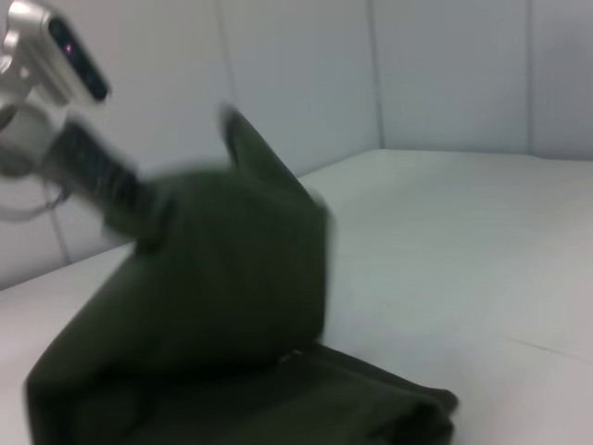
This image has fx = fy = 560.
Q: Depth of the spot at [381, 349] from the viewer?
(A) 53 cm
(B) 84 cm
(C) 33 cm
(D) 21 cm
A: (A) 53 cm
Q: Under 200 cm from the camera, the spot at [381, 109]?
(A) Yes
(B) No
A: (A) Yes
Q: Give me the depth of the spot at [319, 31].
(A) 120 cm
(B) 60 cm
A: (A) 120 cm
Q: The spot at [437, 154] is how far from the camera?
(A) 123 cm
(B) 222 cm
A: (A) 123 cm
